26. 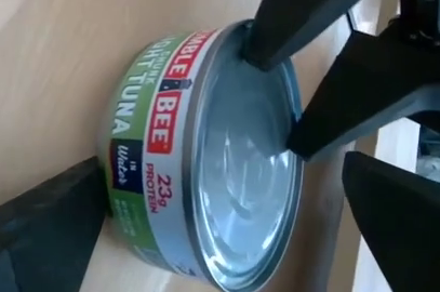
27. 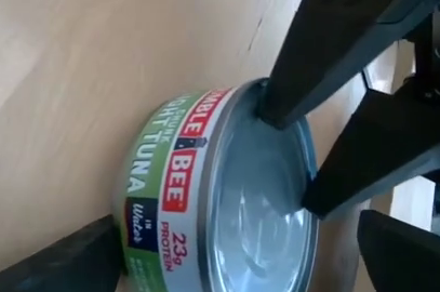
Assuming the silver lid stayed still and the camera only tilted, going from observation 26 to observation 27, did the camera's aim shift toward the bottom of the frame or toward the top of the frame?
Toward the top of the frame.
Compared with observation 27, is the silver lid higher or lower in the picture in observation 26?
Higher.
